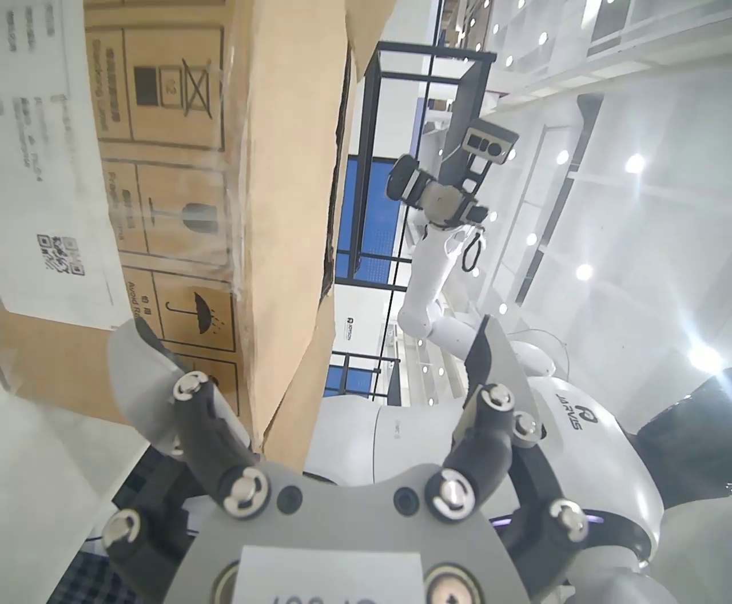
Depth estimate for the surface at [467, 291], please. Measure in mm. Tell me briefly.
The surface at [467, 291] appears at a camera distance of 6021 millimetres.
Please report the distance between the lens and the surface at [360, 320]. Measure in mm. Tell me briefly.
The distance from the camera to the surface at [360, 320] is 3831 millimetres.
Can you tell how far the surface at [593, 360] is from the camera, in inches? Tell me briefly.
Along the camera's viewing axis, the surface at [593, 360] is 142.3 inches out.
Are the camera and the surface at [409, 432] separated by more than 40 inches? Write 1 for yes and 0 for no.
0
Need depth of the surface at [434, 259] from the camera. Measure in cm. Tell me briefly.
The surface at [434, 259] is at a depth of 53.8 centimetres.
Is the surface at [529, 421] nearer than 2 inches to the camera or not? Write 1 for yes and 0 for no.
0
